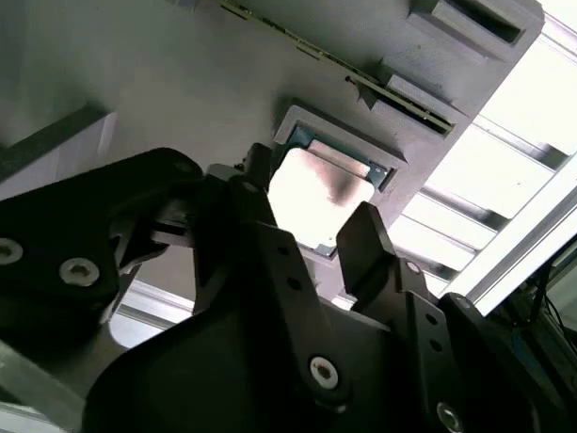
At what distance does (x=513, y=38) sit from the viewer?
12.5 centimetres

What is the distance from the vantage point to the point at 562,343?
948mm

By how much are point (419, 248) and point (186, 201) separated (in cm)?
14.4

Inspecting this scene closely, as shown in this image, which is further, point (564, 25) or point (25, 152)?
point (564, 25)

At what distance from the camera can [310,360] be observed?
2.58 inches

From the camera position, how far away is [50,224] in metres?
0.073

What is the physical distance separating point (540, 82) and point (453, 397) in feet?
0.484

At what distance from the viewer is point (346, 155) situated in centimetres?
15.9

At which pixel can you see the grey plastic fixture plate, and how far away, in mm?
(173, 75), 156 mm

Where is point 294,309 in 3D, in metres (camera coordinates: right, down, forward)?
(0.001, 0.019, 0.075)

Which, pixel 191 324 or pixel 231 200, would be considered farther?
pixel 231 200

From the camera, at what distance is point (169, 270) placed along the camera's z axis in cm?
21.1

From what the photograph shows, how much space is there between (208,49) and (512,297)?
114.7 cm

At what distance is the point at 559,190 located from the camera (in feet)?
0.609

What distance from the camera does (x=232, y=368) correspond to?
6.7cm

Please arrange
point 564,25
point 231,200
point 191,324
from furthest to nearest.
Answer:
point 564,25 → point 231,200 → point 191,324

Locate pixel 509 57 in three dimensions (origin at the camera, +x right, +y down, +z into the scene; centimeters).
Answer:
(7.6, -5.4, 12.7)
